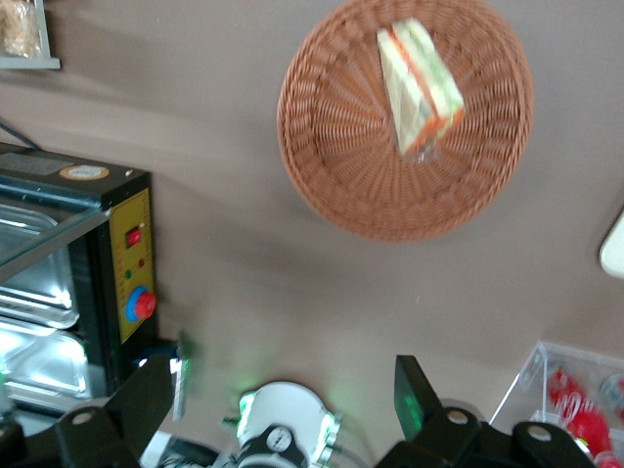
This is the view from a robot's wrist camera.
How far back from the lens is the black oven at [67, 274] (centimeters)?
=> 53.7 cm.
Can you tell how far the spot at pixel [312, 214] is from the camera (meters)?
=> 0.569 m.
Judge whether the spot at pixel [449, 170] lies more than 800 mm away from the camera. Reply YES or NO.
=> NO.
